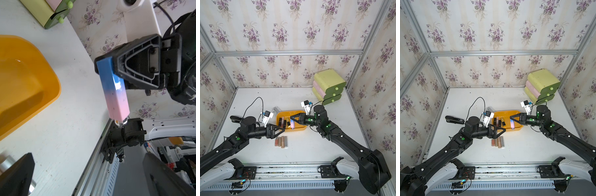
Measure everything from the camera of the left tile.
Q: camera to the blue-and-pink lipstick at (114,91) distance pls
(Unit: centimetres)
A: Its depth is about 12.2 centimetres.
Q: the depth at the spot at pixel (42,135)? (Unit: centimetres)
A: I'd estimate 26.9 centimetres.
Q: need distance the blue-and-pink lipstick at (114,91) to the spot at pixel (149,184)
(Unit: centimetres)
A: About 8.0 centimetres, straight-line.
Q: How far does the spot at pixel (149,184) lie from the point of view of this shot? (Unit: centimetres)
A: Roughly 8.9 centimetres from the viewpoint.
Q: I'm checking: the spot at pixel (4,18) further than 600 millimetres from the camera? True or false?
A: false
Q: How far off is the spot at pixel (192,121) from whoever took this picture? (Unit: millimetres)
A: It's 389 millimetres away.
